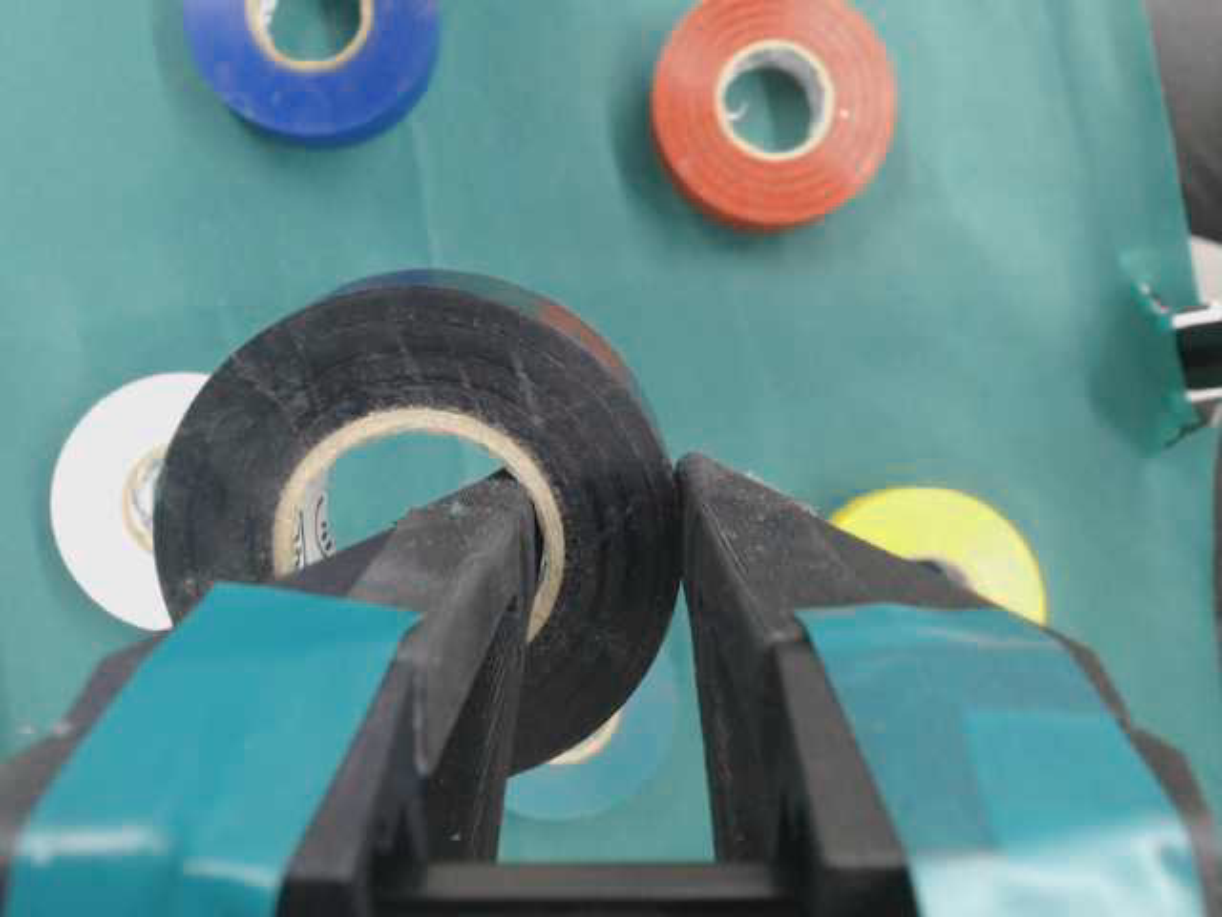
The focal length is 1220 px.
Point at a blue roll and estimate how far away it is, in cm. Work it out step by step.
Position in the image: (346, 96)
Edge pixels: (203, 72), (430, 72)
Span in pixels = 430 - 203 = 227 px
Physical span ≈ 6.8 cm
Depth = focal length · physical span / span in pixels = 1220 · 6.8 / 227 = 36.5 cm
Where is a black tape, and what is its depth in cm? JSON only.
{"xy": [464, 344], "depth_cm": 14.1}
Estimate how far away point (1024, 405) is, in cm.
39.6
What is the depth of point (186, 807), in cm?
6.9
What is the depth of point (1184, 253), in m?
0.395
